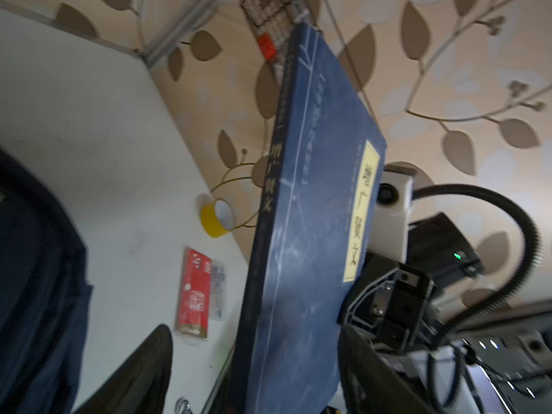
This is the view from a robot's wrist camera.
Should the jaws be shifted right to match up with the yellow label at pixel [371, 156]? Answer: Yes.
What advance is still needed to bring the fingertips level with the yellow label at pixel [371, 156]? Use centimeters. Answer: I'd say 10.4 centimeters.
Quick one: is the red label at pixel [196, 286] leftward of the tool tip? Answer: Yes.
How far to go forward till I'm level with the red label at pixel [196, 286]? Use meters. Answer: 0.297 meters.
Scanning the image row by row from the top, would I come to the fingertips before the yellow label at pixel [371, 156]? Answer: No.
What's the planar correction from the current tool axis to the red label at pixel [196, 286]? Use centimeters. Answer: Move the gripper 12.5 centimeters to the left and 27.1 centimeters down.
